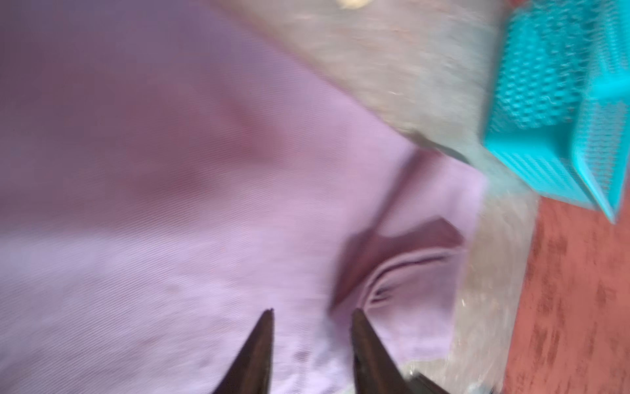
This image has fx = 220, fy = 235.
keeping the gripper still, which horizontal direction in the frame should the cloth seen at (198, 178) go to line up with it?
Answer:
right
In the wrist camera image, does the teal basket seen at (558, 125) need to be moved right or left to be at the cloth seen at (198, 178)?
Answer:
left
Which is it for the teal basket seen at (558, 125) to reach the cloth seen at (198, 178): farther from the camera, or closer to it?
Answer:
closer
